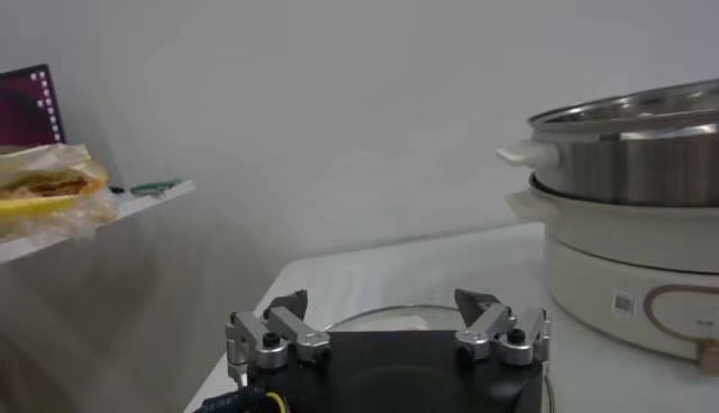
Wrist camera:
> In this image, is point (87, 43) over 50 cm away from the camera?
yes
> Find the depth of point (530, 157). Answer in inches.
Estimated at 14.9 in.
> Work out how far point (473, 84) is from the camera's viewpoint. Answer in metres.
Roughly 0.668 m.
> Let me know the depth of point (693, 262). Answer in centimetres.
Roughly 29.7 cm.
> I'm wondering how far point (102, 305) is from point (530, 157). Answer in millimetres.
Somewhere around 990 mm.
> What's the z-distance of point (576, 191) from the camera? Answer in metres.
It's roughly 0.357 m from the lens.
